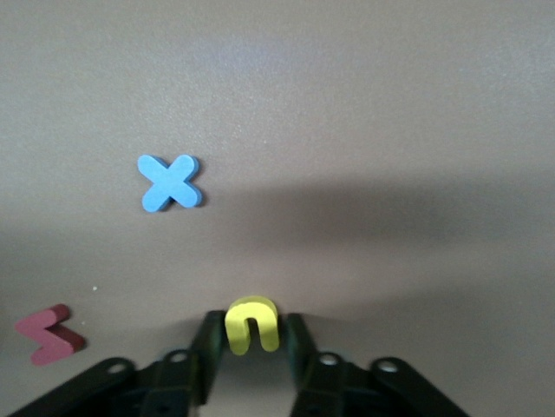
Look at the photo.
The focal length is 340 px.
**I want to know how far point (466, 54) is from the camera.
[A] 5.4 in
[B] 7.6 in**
A

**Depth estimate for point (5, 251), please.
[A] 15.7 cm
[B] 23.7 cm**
A

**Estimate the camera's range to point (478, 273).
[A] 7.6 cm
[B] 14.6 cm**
B

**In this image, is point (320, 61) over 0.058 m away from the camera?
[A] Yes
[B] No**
A

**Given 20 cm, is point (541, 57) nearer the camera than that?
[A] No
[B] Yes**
B

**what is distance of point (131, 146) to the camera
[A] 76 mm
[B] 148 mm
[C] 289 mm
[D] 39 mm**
B

